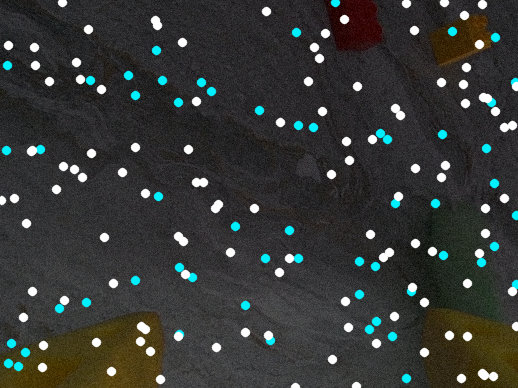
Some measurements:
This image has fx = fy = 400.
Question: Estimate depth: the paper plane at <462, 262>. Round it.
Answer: around 31 cm

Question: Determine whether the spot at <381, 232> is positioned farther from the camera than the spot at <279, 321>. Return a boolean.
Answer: true

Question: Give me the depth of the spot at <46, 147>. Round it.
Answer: around 19 cm

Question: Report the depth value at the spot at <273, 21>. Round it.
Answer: around 27 cm

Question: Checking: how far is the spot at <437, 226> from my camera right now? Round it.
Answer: around 32 cm

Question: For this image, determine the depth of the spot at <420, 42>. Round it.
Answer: around 35 cm

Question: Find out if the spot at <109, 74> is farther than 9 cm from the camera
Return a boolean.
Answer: true

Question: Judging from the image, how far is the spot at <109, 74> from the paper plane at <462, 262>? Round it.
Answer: around 29 cm

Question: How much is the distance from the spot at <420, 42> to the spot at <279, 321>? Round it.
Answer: around 28 cm

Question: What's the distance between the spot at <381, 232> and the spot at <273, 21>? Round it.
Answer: around 17 cm

